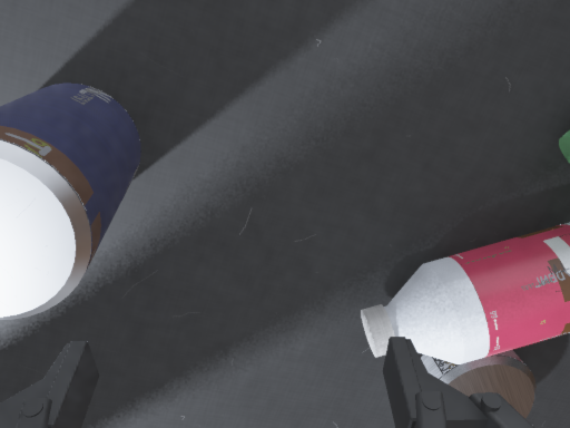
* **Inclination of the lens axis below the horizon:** 66 degrees
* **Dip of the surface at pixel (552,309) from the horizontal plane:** 12 degrees
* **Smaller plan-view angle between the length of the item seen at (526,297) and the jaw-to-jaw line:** 14 degrees
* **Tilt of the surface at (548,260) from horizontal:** 61 degrees
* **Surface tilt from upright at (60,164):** 0 degrees
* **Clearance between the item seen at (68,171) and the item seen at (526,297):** 15.7 cm
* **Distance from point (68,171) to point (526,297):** 24.3 cm
